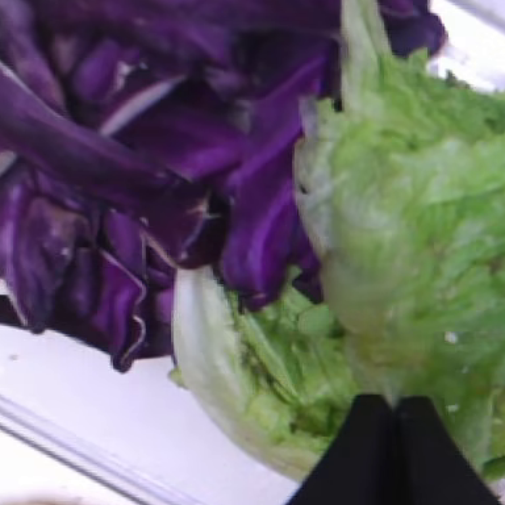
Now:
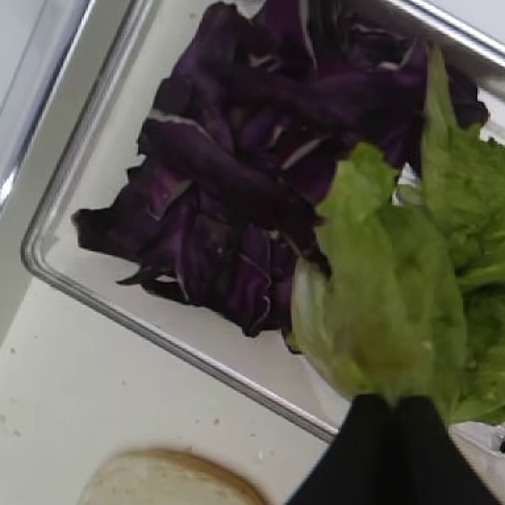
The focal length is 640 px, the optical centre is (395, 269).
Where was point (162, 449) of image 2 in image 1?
[43, 501]
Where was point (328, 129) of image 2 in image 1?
[183, 65]
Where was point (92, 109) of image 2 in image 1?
out of view
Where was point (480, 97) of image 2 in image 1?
[433, 7]
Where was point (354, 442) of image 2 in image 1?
on the gripper
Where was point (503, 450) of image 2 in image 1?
out of view
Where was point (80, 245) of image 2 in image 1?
out of view
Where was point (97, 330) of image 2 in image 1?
out of view
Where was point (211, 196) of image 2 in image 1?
[44, 173]
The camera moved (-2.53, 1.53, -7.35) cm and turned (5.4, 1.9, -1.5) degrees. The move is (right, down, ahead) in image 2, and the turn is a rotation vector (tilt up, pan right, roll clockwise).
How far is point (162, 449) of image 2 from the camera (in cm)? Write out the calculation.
Same point in image 1: (43, 501)
Lens distortion: small
Corrected for the turn = (43, 501) rotated by (-5.4, -1.9, 1.5) degrees = (-7, 567)
Parallax in x = -7 - 162 = -169 px
Pixels from centre = -7 - 395 = -402 px
Depth = (focal length · move right - pixels from centre · move ahead) / parallax = (640 · (-2.53) - (-402) · (-7.35)) / (-169) = (-1619.2 - 2954.7) / (-169) = -4573.9 / (-169) = 27.1 cm
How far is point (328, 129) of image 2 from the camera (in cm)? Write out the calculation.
Same point in image 1: (183, 65)
Lens distortion: small
Corrected for the turn = (183, 65) rotated by (-5.4, -1.9, 1.5) degrees = (170, 122)
Parallax in x = 170 - 328 = -158 px
Pixels from centre = 170 - 395 = -225 px
Depth = (focal length · move right - pixels from centre · move ahead) / parallax = (640 · (-2.53) - (-225) · (-7.35)) / (-158) = (-1619.2 - 1653.75) / (-158) = -3272.95 / (-158) = 20.7 cm
